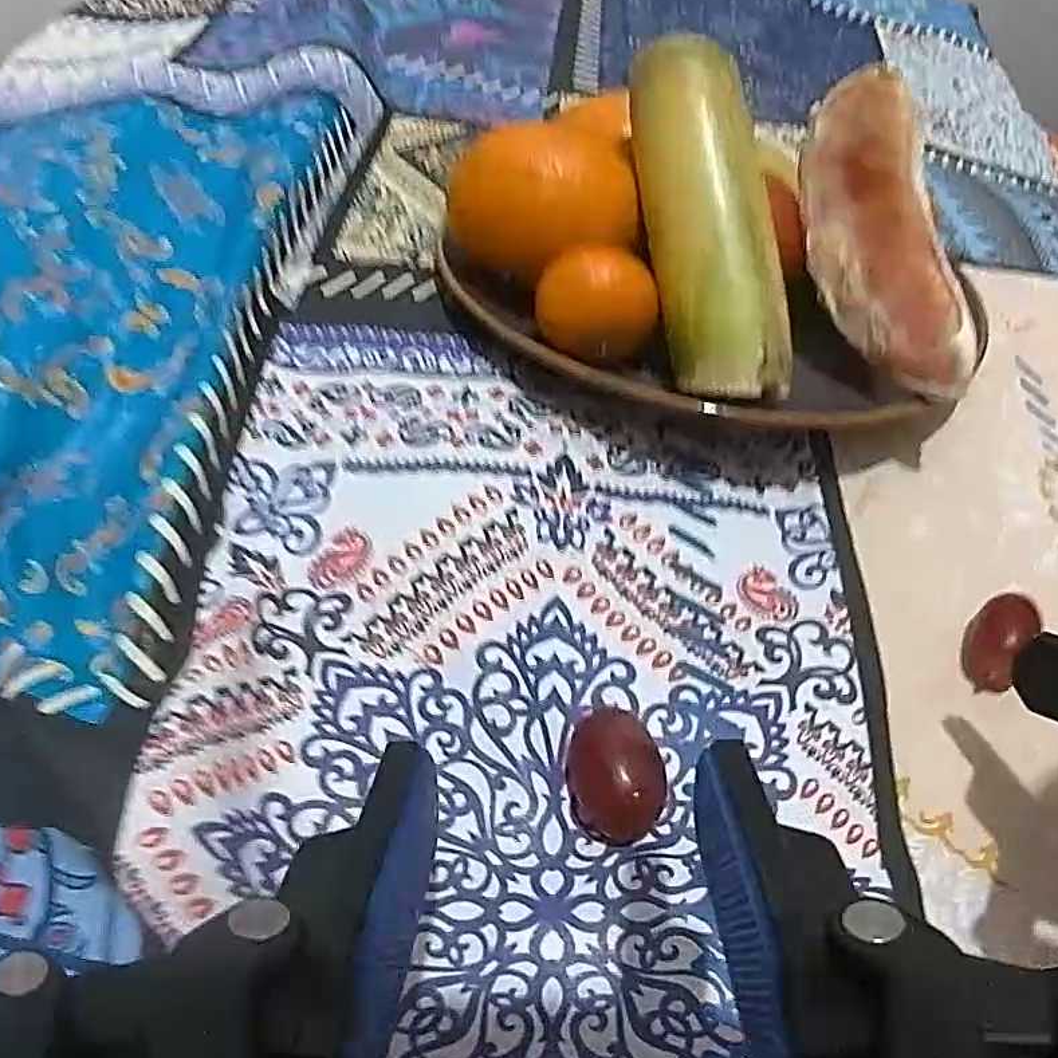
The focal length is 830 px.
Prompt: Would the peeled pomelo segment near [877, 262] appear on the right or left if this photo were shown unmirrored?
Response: right

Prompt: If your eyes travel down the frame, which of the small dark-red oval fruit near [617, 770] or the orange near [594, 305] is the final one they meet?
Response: the small dark-red oval fruit

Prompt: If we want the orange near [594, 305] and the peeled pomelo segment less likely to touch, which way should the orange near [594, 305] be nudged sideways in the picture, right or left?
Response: left

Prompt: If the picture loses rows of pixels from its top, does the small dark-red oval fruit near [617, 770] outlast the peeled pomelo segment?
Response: yes

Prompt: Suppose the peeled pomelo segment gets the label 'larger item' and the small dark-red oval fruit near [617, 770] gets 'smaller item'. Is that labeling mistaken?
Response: no

